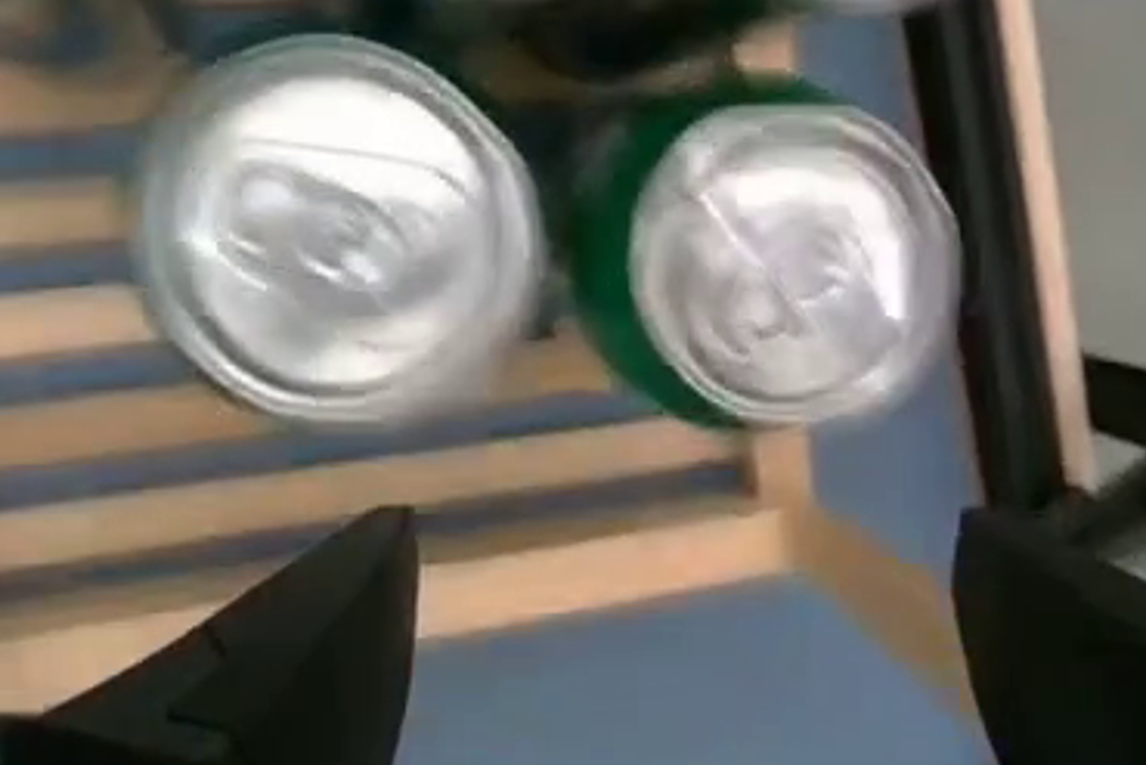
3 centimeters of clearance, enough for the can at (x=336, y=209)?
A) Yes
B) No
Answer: B)
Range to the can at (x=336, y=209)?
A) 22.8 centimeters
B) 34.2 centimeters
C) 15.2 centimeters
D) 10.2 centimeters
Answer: C)
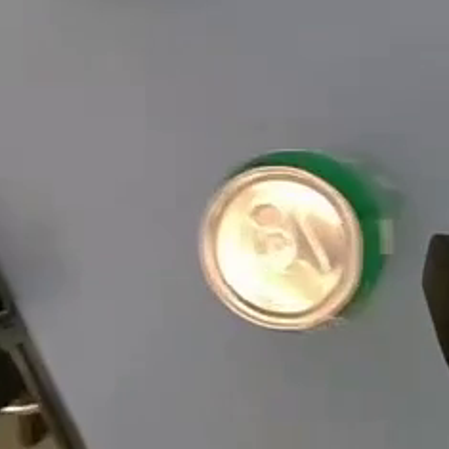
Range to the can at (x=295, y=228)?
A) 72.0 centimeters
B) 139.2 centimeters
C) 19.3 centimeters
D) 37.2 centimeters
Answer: C)
